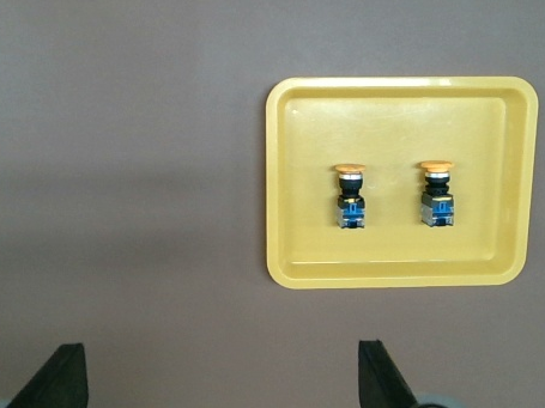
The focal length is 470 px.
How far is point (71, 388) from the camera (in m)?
0.138
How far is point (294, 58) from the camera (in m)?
0.574
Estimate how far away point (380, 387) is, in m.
0.121
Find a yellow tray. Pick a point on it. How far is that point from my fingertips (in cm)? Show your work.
Where the fingertips would meet: at (222, 350), depth ≈ 16.4 cm
Yellow tray: at (387, 125), depth ≈ 58.8 cm
Ahead = object depth − fingertip depth = 58.8 − 16.4 = 42.4 cm
Right of the fingertips ≈ 18.1 cm
Down from the fingertips ≈ -13.1 cm
Distance = √(ahead² + right² + down²) = √(42.4² + 18.1² + (-13.1)²) = 47.9 cm
